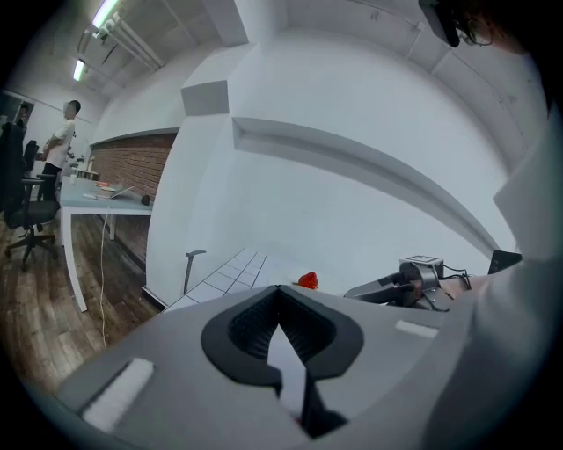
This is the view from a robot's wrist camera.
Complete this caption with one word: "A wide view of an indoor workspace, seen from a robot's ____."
gripper
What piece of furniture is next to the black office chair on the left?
A table
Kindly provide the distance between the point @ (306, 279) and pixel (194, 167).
roughly 822 mm
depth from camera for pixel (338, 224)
roughly 741 mm
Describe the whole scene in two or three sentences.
A wide fisheye view shows a gripper in the foreground, with a white grid-lined surface, a small red object and another gripper-like device beyond it. Behind them is a large white wall. On the left are a table, an office chair and a standing person in a room with a wood-look floor and a brick wall section.
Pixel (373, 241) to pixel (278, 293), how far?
roughly 835 mm
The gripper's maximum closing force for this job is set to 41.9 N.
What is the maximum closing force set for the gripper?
41.9 N
